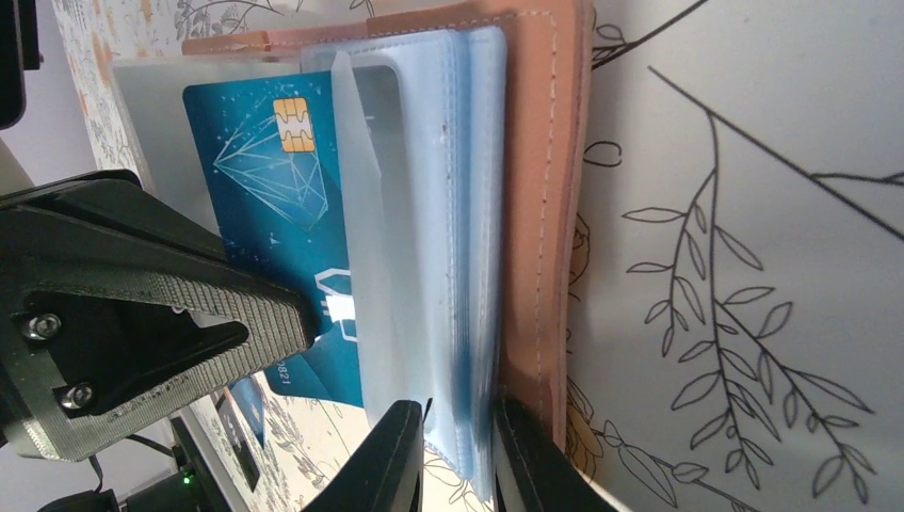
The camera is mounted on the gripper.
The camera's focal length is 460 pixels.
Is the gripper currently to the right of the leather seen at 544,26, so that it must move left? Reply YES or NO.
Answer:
NO
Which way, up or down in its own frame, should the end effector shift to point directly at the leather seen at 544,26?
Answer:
up
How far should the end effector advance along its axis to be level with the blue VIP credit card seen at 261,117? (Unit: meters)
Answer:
0.03 m
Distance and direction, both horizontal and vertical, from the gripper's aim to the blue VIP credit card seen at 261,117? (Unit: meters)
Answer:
left 0.04 m / up 0.06 m
